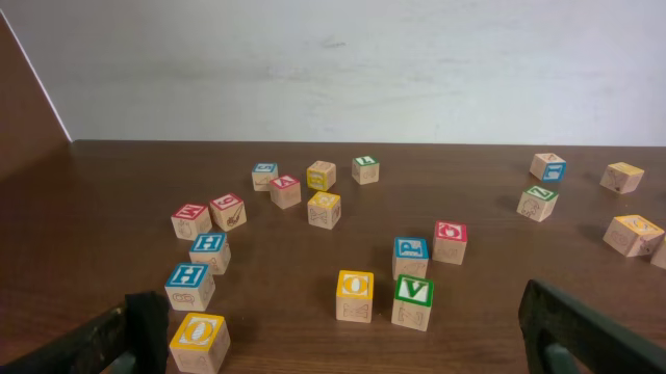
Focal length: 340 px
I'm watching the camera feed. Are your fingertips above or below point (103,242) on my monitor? Below
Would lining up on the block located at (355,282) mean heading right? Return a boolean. True
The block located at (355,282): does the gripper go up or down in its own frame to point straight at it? Down
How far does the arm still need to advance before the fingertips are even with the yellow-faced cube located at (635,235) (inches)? Around 8.5 inches
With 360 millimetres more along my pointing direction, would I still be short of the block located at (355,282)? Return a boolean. False
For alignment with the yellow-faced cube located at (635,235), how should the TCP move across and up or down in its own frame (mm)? 309 millimetres to the right / 122 millimetres down
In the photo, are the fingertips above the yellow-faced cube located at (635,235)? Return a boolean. False
